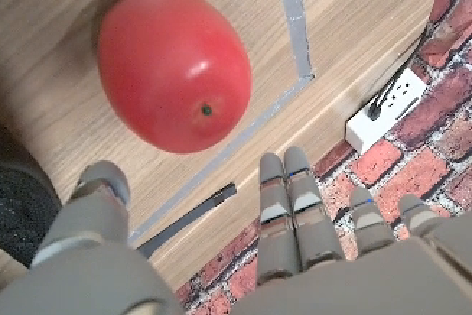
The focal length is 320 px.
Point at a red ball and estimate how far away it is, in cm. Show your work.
Position in the image: (175, 67)
Edges: (121, 119), (223, 17)
Size in the image = √((223 − 121)² + (119 − 17)²) = 144 px
Physical size ≈ 6.8 cm
Depth = focal length × physical size ÷ size in the image = 320 × 6.8 ÷ 144 = 15.1 cm
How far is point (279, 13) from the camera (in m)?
0.250
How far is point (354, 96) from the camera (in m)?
0.485
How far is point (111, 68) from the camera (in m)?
0.148
